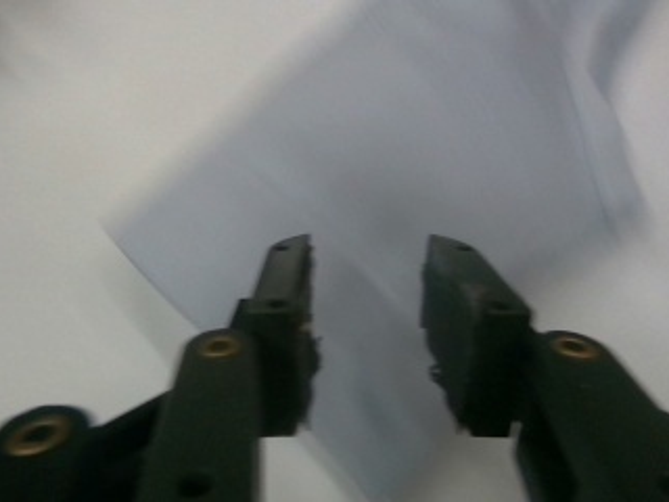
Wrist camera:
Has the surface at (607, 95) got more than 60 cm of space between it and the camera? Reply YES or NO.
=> NO
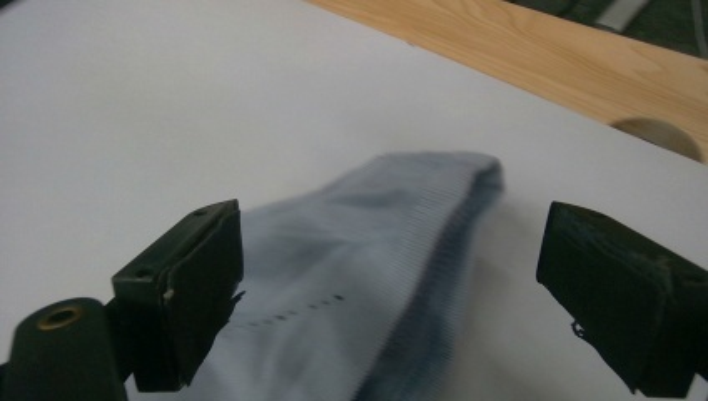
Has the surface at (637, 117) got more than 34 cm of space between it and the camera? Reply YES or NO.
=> NO
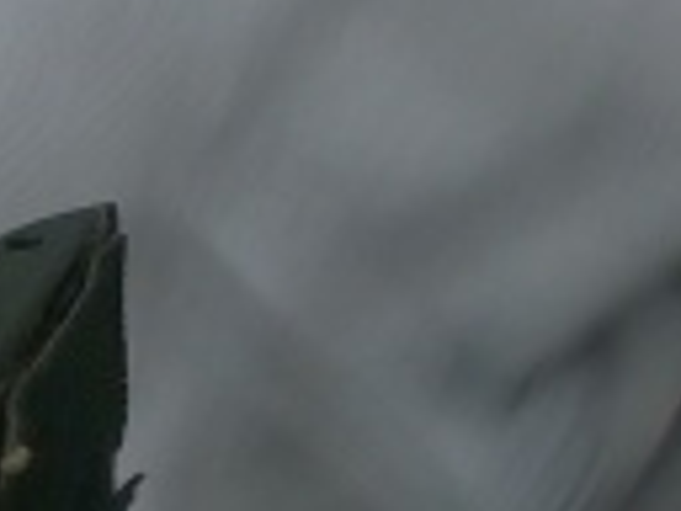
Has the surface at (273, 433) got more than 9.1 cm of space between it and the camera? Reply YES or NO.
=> YES
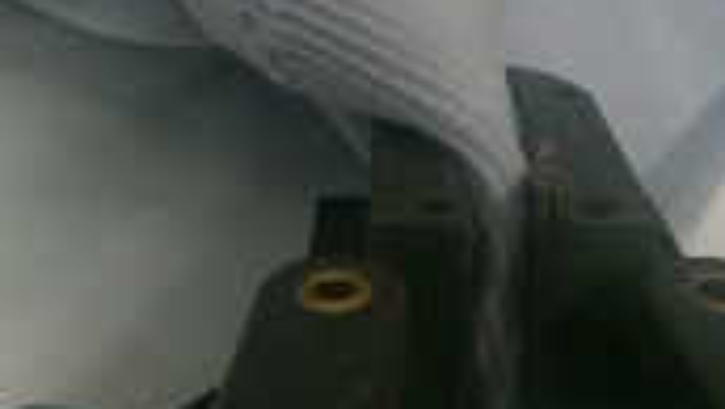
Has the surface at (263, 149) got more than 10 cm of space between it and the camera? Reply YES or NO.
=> YES
